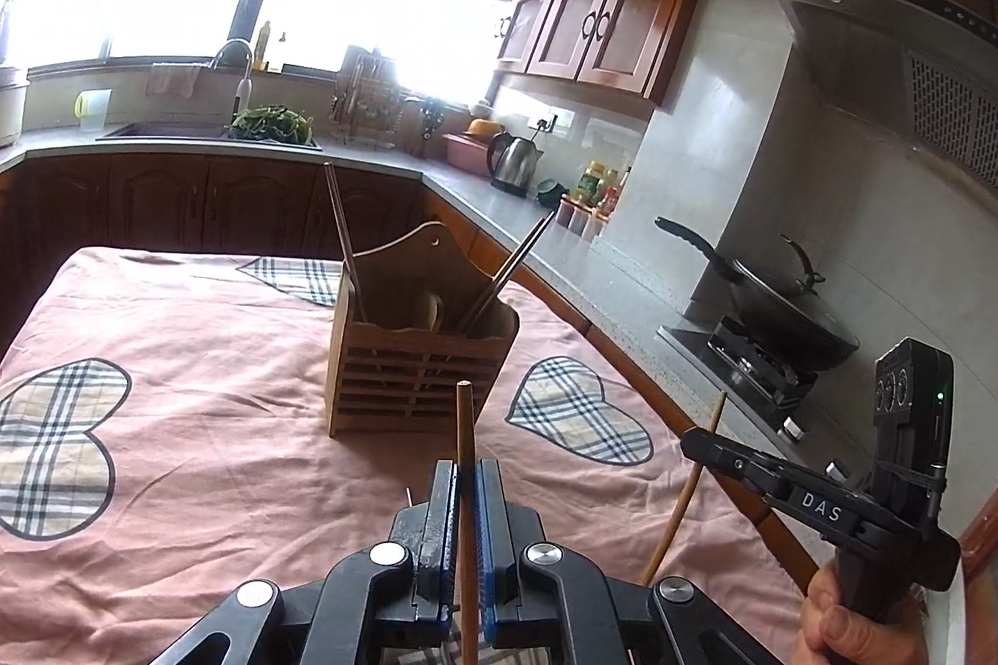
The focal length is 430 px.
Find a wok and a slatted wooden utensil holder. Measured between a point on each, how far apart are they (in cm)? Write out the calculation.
Wok: at (782, 311), depth ≈ 58.0 cm
Slatted wooden utensil holder: at (395, 374), depth ≈ 35.2 cm
Difference across the image ≈ 60.7 cm
Depth difference = 58.0 - 35.2 = 22.8 cm
Total distance = sqrt(difference across the image^2 + depth difference^2) = sqrt(60.7^2 + 22.8^2) = 64.8 cm
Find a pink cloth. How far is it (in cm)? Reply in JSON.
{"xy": [232, 484], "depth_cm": 28.5}
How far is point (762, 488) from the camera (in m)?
0.16
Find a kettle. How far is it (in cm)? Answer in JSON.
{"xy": [519, 154], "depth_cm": 149.1}
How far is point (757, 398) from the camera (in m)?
0.62
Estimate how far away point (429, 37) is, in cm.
167.2
